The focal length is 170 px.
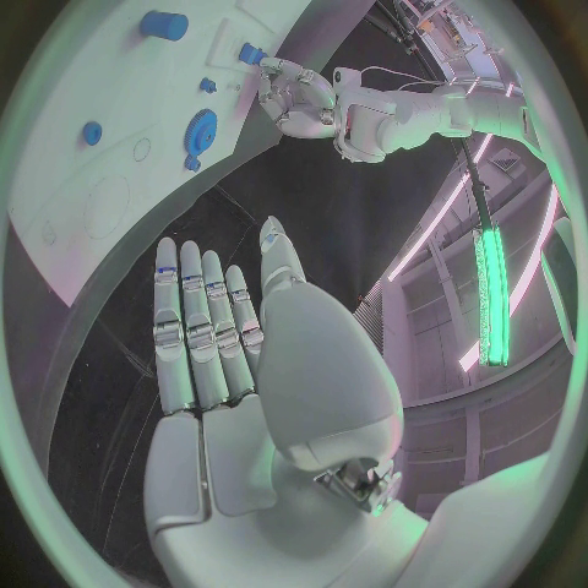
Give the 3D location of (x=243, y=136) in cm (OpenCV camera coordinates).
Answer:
(-10.8, -30.4, 32.3)

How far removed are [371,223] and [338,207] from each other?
259 mm

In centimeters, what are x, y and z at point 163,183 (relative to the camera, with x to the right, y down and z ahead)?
(-18.1, -12.9, 18.1)

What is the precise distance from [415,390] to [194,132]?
3.050 metres

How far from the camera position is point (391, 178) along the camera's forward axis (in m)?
0.835

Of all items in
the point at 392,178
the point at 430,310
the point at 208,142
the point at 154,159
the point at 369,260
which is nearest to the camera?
the point at 154,159

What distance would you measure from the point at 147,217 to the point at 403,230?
1.379m

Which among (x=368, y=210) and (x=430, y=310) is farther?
(x=430, y=310)

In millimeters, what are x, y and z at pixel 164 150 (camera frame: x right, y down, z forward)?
(-156, -145, 144)

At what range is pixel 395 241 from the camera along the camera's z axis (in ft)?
3.479

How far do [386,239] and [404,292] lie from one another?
226.7cm

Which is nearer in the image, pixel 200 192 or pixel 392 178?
pixel 200 192

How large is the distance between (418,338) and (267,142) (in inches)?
123.98

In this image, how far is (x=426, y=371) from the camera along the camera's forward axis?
1887 millimetres

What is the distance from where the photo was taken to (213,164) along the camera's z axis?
29.2 cm

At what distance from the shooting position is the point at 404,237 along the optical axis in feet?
3.385

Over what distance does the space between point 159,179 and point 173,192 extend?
0.054m

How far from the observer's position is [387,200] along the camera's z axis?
91.3 centimetres

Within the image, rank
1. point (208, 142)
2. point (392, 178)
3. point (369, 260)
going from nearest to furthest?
point (208, 142), point (392, 178), point (369, 260)

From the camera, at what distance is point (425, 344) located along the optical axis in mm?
2129

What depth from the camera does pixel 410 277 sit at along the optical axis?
8.839ft

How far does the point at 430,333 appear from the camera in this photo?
2129mm

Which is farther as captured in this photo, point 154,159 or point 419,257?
point 419,257
